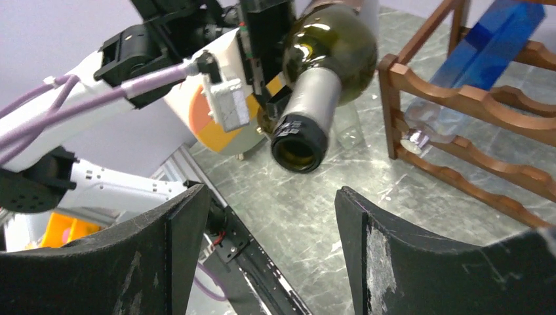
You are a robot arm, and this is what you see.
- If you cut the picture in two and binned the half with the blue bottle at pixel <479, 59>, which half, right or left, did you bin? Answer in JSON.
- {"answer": "right"}
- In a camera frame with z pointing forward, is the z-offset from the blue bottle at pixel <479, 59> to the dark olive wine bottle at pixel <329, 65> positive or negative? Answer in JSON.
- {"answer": "negative"}
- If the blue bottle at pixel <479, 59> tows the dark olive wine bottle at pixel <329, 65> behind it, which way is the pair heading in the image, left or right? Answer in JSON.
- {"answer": "right"}
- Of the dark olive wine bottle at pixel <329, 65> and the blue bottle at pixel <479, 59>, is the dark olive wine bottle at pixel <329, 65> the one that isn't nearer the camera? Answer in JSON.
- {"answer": "no"}
